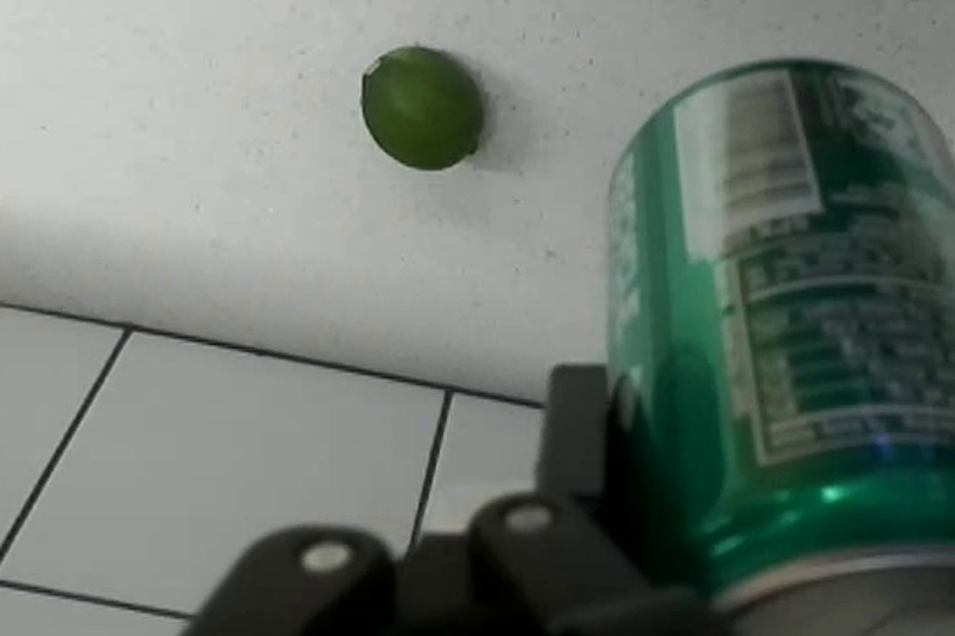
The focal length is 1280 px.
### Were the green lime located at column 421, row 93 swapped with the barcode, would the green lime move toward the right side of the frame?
yes

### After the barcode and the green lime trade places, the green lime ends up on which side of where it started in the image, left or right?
right

